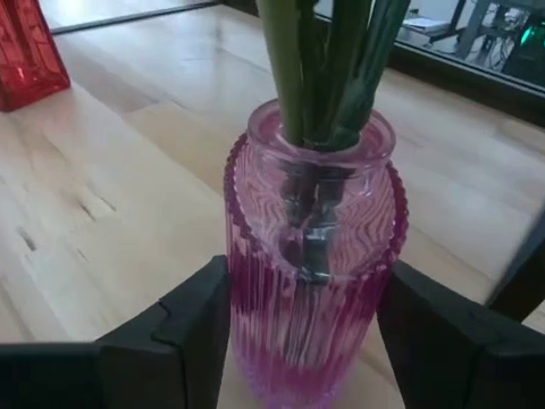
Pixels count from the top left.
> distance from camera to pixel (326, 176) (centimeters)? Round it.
8cm
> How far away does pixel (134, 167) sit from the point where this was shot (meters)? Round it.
0.20m
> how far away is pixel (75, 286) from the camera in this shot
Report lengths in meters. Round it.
0.14m
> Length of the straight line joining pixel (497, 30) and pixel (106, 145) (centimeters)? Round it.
306cm
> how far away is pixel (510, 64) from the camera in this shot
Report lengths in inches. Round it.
90in
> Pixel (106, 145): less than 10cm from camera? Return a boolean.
False
